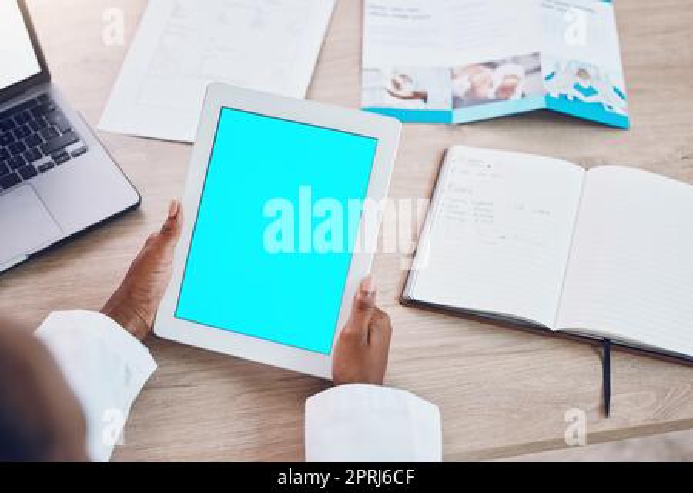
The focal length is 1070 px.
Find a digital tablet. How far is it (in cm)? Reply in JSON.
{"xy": [277, 227], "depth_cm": 95.9}
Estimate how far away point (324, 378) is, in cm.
96.1
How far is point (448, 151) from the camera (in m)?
1.072
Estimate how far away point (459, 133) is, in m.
1.094
